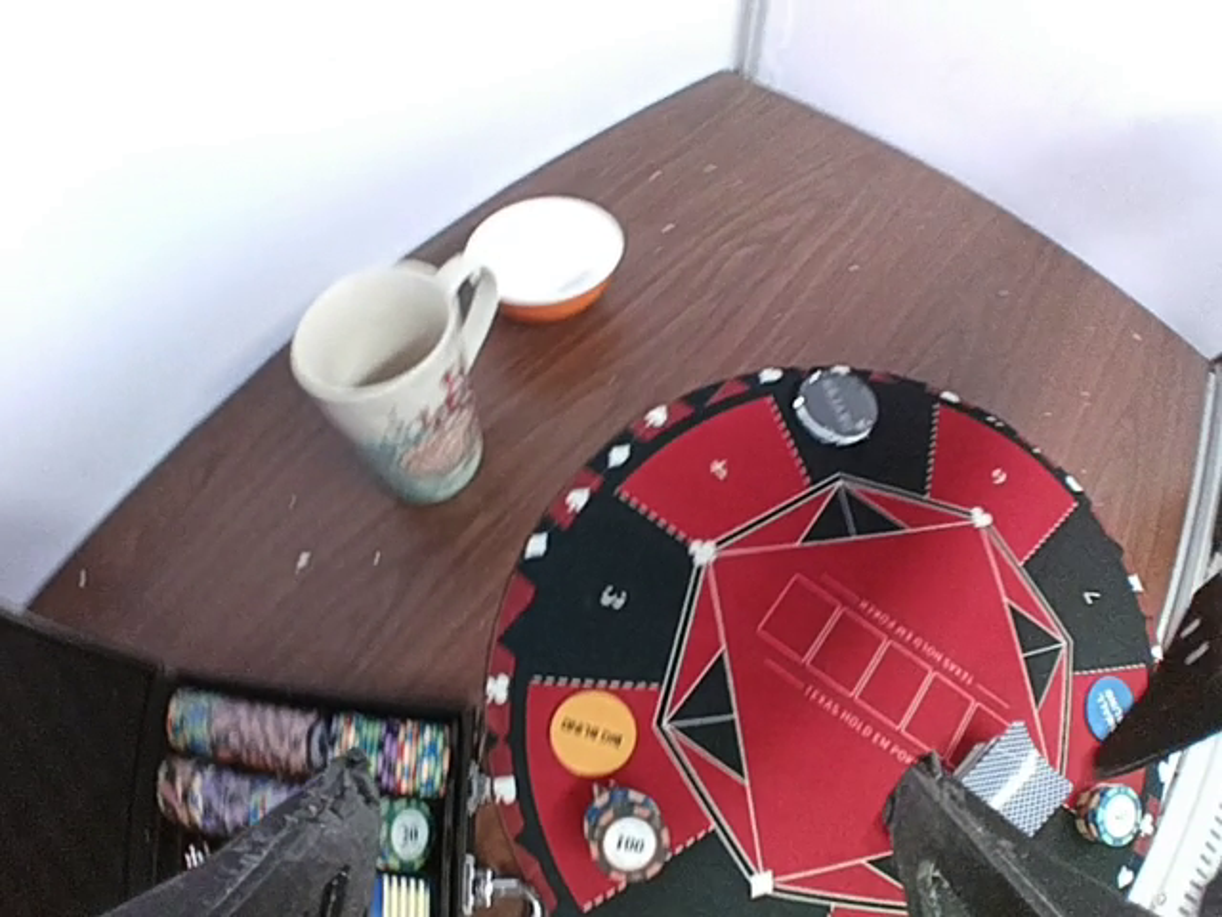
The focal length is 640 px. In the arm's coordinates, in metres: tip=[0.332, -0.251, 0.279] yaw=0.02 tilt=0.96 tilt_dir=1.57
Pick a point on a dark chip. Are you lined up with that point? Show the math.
Dark chip: pixel (835, 402)
Going straight down, the gripper lands at: (630, 812)
Error right in the image ~ 0.149 m
Error up in the image ~ 0.272 m
Image right, in the arm's axes = (cos(yaw), sin(yaw)) = (cos(0.02), sin(0.02)) = (1.000, 0.020)
Image up, in the arm's axes = (-sin(yaw), cos(yaw)) = (-0.020, 1.000)
Move = error right * image right + error up * image up = 0.149 * (1.000, 0.020) + 0.272 * (-0.020, 1.000) = (0.144, 0.275) m
Goal = tip + move = (0.332, -0.251) + (0.144, 0.275) = (0.476, 0.024) m
Distance to move = sqrt(0.144**2 + 0.275**2) = 0.310 m
Lined up (within 0.02 m)? 0.310 >= 0.02, so no
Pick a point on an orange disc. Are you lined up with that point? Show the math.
Orange disc: pixel (589, 730)
Going straight down, the gripper lands at: (630, 812)
Error right in the image ~ -0.024 m
Error up in the image ~ 0.046 m
Image right, in the arm's axes = (cos(yaw), sin(yaw)) = (cos(0.02), sin(0.02)) = (1.000, 0.020)
Image up, in the arm's axes = (-sin(yaw), cos(yaw)) = (-0.020, 1.000)
Move = error right * image right + error up * image up = -0.024 * (1.000, 0.020) + 0.046 * (-0.020, 1.000) = (-0.025, 0.046) m
Goal = tip + move = (0.332, -0.251) + (-0.025, 0.046) = (0.307, -0.205) m
Distance to move = sqrt((-0.025)**2 + 0.046**2) = 0.052 m
Lined up (within 0.02 m)? 0.052 >= 0.02, so no
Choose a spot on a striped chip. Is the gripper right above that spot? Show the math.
Striped chip: pixel (629, 831)
Going straight down, the gripper lands at: (630, 812)
Error right in the image ~ -0.001 m
Error up in the image ~ -0.011 m
Image right, in the arm's axes = (cos(yaw), sin(yaw)) = (cos(0.02), sin(0.02)) = (1.000, 0.020)
Image up, in the arm's axes = (-sin(yaw), cos(yaw)) = (-0.020, 1.000)
Move = error right * image right + error up * image up = -0.001 * (1.000, 0.020) + (-0.011) * (-0.020, 1.000) = (-0.001, -0.011) m
Goal = tip + move = (0.332, -0.251) + (-0.001, -0.011) = (0.331, -0.262) m
Distance to move = sqrt((-0.001)**2 + (-0.011)**2) = 0.011 m
Lined up (within 0.02 m)? 0.011 < 0.02, so yes
